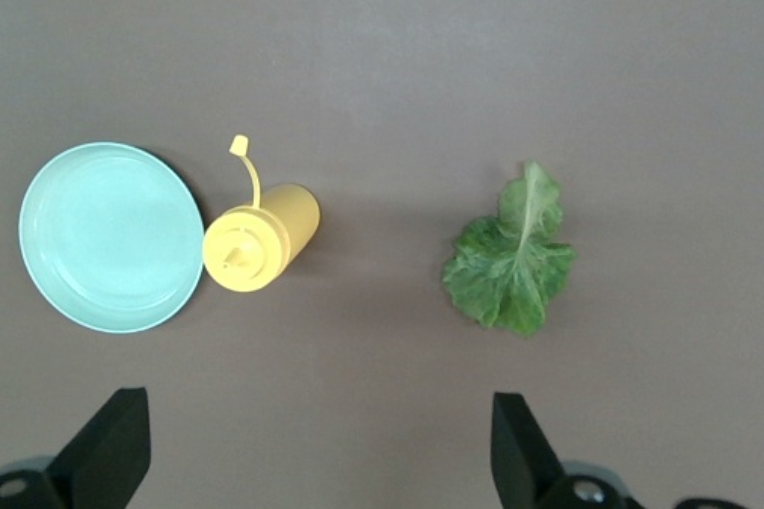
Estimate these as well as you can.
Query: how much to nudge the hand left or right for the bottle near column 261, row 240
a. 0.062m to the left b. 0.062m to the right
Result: a
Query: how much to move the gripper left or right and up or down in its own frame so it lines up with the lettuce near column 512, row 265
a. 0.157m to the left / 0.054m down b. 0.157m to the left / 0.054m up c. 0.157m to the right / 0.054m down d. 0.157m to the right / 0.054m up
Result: c
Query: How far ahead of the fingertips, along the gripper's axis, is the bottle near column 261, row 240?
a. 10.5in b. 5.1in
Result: a
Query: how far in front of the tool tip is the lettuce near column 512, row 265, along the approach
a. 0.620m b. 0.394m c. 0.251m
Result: b
